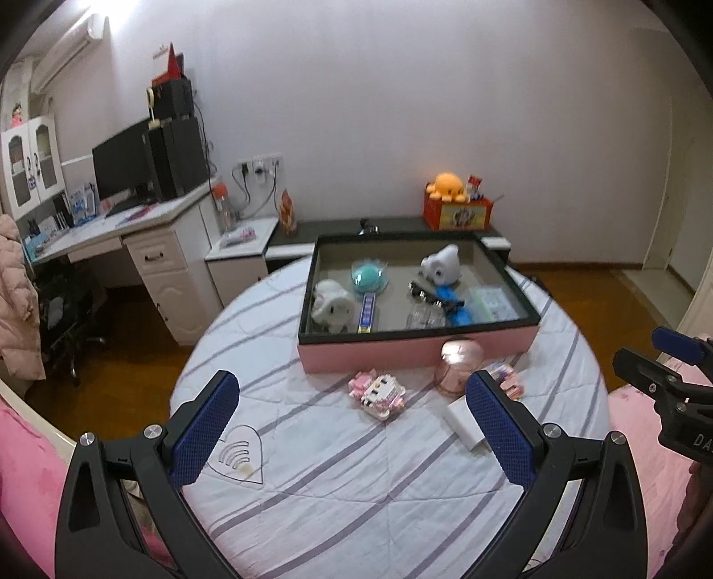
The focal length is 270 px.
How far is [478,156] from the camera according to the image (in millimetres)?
1272

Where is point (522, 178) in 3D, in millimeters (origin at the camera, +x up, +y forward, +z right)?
(699, 1327, 1049)

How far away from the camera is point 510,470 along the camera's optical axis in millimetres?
63

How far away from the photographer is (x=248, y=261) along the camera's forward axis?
117.5 centimetres

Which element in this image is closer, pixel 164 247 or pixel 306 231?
pixel 164 247

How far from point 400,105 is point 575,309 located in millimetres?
1619

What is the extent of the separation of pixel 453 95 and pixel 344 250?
1.243m

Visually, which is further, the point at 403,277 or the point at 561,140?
the point at 561,140

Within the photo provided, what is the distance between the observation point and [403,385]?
0.925 feet

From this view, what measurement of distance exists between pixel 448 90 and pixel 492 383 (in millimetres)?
1505

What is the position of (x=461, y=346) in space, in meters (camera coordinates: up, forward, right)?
(-0.054, 0.260, 0.113)

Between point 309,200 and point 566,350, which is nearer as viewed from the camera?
point 566,350

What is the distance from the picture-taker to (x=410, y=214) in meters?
1.477

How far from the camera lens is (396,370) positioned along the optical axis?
300 millimetres

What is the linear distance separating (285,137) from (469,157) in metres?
0.981

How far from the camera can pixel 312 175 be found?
1328mm

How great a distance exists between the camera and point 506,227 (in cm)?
152.4

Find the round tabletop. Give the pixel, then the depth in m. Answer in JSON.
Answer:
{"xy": [312, 481], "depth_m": 0.199}
